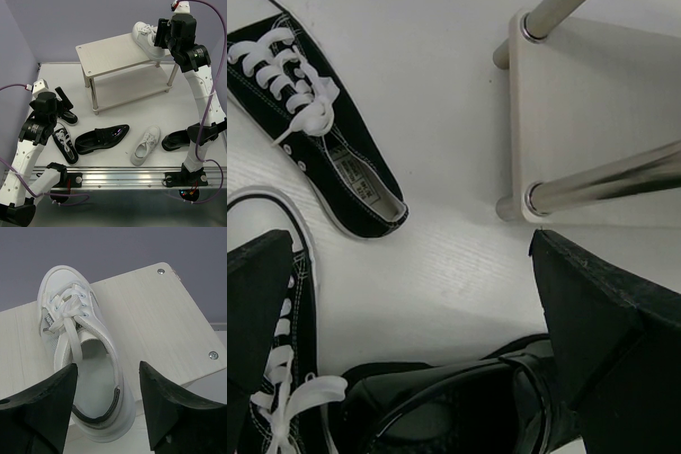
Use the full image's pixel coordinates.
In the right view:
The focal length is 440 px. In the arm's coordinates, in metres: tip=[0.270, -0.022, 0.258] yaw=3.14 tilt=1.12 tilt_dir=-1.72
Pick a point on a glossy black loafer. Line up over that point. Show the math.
Glossy black loafer: at (459, 409)
Spot straight below the gripper: (338, 266)
Gap right in the picture ≈ 0.097 m
Gap up in the picture ≈ -0.117 m
Picture right, in the arm's axes = (cos(yaw), sin(yaw)) = (cos(3.14), sin(3.14)) = (-1.000, 0.002)
Picture up, in the arm's axes = (-sin(yaw), cos(yaw)) = (-0.002, -1.000)
Move = gap right · picture right + gap up · picture up = 0.097 · (-1.000, 0.002) + (-0.117) · (-0.002, -1.000) = (-0.097, 0.117) m
Goal = tip + move = (0.270, -0.022) + (-0.097, 0.117) = (0.173, 0.095) m
Distance to move = √((-0.097)² + 0.117²) = 0.152 m
Lined up already (within 0.02 m)? 0.152 ≥ 0.02, so no
